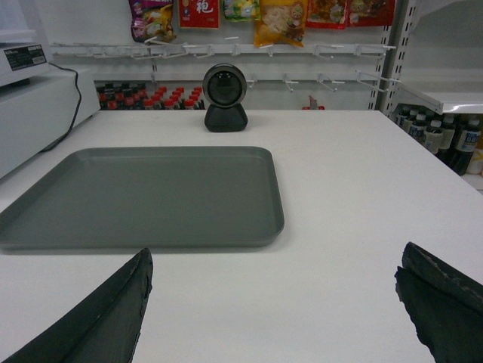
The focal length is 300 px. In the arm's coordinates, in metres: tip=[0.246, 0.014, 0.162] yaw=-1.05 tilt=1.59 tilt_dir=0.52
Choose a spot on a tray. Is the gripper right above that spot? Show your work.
Tray: pixel (193, 196)
Going straight down, the gripper lands: below the picture
Offset right in the picture ≈ -0.087 m
Offset up in the picture ≈ 0.291 m
Picture right, in the arm's axes = (cos(yaw), sin(yaw)) = (cos(-1.05), sin(-1.05)) = (0.498, -0.867)
Picture up, in the arm's axes = (-sin(yaw), cos(yaw)) = (0.867, 0.498)
Move = offset right × picture right + offset up × picture up = -0.087 × (0.498, -0.867) + 0.291 × (0.867, 0.498) = (0.209, 0.220) m
Target = tip + move = (0.246, 0.014) + (0.209, 0.220) = (0.455, 0.234) m
Length of the move = √(0.209² + 0.220²) = 0.303 m
Lined up (within 0.02 m)? 0.303 ≥ 0.02, so no
